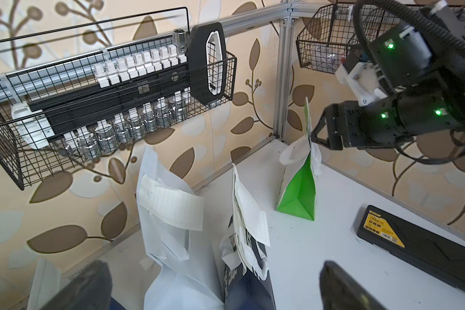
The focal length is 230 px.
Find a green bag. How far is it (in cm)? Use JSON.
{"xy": [300, 157], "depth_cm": 52.3}
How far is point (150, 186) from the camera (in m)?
0.43
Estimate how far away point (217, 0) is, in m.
0.54
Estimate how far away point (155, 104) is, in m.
0.37
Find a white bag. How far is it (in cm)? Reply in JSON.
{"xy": [184, 289], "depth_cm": 44.5}
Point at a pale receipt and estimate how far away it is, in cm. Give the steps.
Pixel: (178, 207)
Opposite edges: (138, 191), (203, 218)
Span in pixels = √((203 - 138)² + (218 - 191)²) = 70 px
Real span ≈ 13.6 cm
Distance from the camera = focal length · real span / span in pixels = 230 · 13.6 / 70 = 44.7 cm
